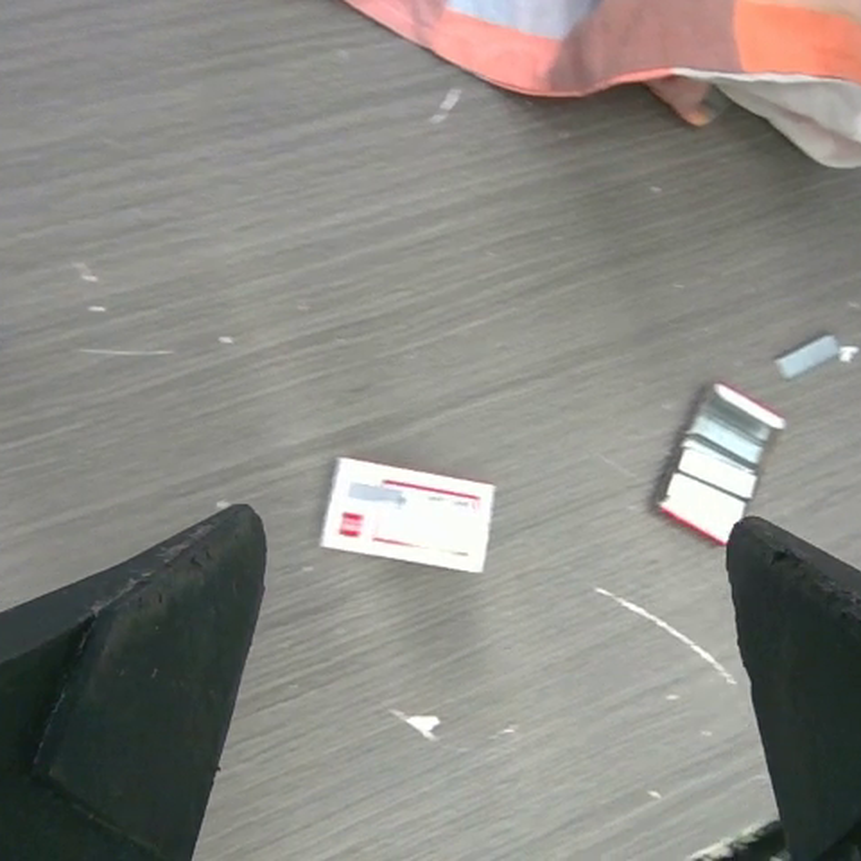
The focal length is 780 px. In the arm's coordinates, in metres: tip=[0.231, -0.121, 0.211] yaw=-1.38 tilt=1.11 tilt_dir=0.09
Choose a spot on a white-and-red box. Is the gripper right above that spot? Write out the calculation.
White-and-red box: pixel (406, 515)
Going straight down, the gripper lands at: (414, 576)
Offset right in the picture ≈ -0.005 m
Offset up in the picture ≈ 0.024 m
Picture right, in the arm's axes = (cos(yaw), sin(yaw)) = (cos(-1.38), sin(-1.38)) = (0.190, -0.982)
Picture up, in the arm's axes = (-sin(yaw), cos(yaw)) = (0.982, 0.190)
Move = offset right · picture right + offset up · picture up = -0.005 · (0.190, -0.982) + 0.024 · (0.982, 0.190) = (0.023, 0.009) m
New position = tip + move = (0.231, -0.121) + (0.023, 0.009) = (0.254, -0.112) m
Length of the move = √(0.023² + 0.009²) = 0.025 m
Lined up (within 0.02 m)? 0.025 ≥ 0.02, so no
